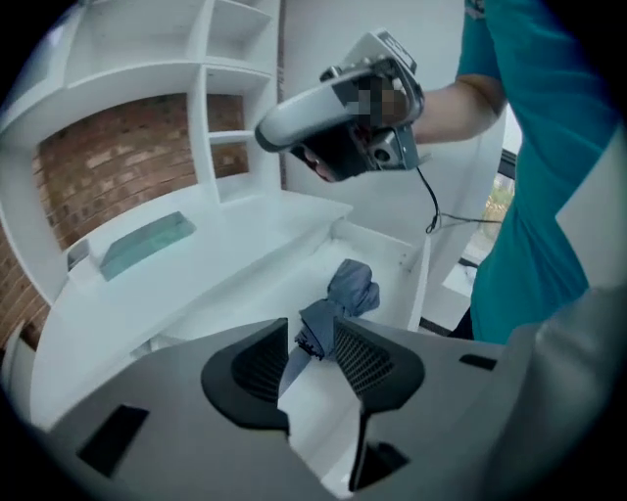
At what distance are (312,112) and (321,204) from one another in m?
0.432

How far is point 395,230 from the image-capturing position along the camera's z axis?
31.68 inches

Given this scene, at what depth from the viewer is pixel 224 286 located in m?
0.222

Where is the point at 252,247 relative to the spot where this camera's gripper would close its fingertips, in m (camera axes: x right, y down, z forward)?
(-0.132, -0.054, 0.181)

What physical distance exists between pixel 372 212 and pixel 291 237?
0.679 m

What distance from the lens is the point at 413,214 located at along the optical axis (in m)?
0.705

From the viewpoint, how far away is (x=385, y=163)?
15.2cm

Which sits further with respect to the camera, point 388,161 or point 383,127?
point 388,161

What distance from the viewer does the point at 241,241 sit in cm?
30.5

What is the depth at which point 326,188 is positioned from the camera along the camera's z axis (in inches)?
37.37

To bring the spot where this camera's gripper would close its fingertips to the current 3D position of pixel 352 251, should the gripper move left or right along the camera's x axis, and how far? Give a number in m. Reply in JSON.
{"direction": "right", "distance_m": 0.116}

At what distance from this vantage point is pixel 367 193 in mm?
805

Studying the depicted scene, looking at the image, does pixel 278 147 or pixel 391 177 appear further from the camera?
pixel 391 177

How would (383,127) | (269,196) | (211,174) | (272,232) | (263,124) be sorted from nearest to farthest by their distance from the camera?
(263,124)
(383,127)
(272,232)
(211,174)
(269,196)

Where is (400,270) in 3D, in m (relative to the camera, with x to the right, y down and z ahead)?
(0.264, 0.071, 0.408)

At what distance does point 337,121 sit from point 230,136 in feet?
1.837

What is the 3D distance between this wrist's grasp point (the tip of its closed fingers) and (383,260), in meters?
0.387

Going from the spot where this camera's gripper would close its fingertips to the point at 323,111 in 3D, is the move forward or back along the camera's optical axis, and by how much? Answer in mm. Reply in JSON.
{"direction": "back", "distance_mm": 31}

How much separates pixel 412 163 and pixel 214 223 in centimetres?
45.8

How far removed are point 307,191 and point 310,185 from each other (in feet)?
0.167

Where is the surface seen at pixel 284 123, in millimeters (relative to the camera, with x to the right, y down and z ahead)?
(-19, -83, 82)

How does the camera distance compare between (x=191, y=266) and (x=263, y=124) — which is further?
(x=191, y=266)

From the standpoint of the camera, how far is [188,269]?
0.222 m

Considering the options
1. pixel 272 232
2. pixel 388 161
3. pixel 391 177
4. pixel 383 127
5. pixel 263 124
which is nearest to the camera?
pixel 263 124

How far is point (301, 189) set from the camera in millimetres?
1070

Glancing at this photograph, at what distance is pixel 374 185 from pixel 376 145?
72.4 centimetres

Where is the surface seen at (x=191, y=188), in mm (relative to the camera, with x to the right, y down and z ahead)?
(-532, -259, 516)
